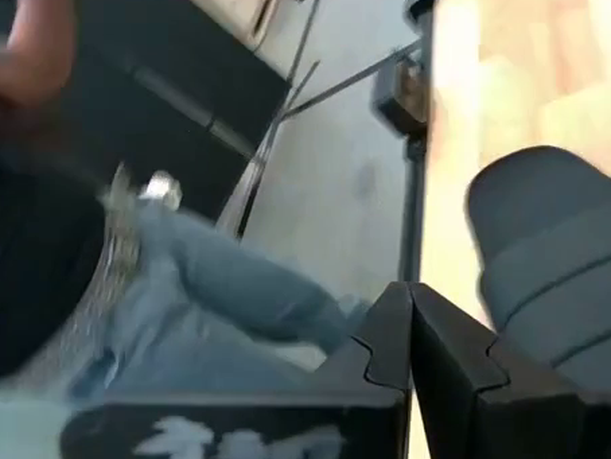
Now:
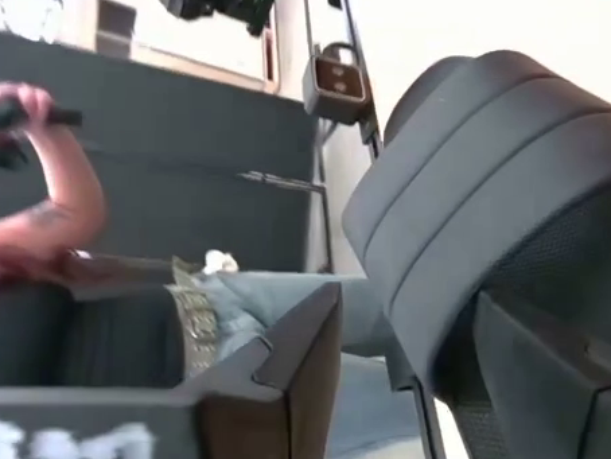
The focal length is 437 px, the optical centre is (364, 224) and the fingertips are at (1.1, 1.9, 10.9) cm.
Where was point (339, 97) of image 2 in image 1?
[408, 112]
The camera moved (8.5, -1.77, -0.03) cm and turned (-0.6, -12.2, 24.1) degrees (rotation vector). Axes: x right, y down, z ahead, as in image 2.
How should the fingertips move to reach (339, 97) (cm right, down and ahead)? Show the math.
Match in image 1: (408, 112)
Lens distortion: small
Corrected for the turn = (408, 112) rotated by (0.6, 12.2, -24.1) degrees = (449, 75)
Disparity in x = 449 - 339 = 110 px
Pixels from centre = 449 - 364 = 85 px
Depth = (focal length * move right - pixels from centre * move ahead) / disparity = (437 * 8.5 - 85 * (-0.03)) / 110 = (3714.5 - (-2.55)) / 110 = 3717.05 / 110 = 33.8 cm
Right of the camera = (x - centre x) * depth / focal length = (339 - 364) * 33.8 / 437 = -1.9 cm
Down from the camera = (y - centre y) * depth / focal length = (97 - 224) * 33.8 / 437 = -9.8 cm
Offset = (right, down, depth) - fingertips = (-1.9, -9.8, 33.8) - (1.1, 1.9, 10.9) = (-3.0, -11.7, 22.9) cm
Is that point where the fingertips would close? no
